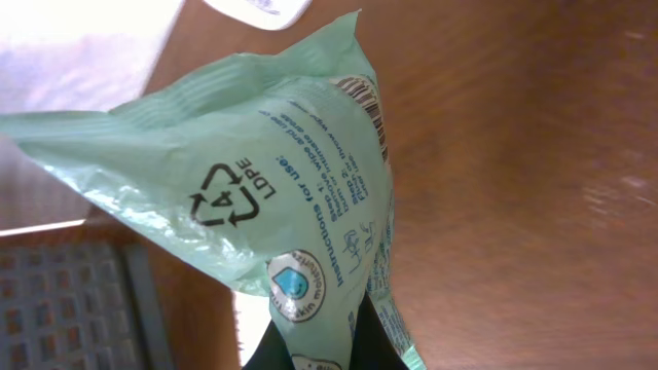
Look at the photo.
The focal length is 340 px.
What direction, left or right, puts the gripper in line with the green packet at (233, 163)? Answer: Looks like left.
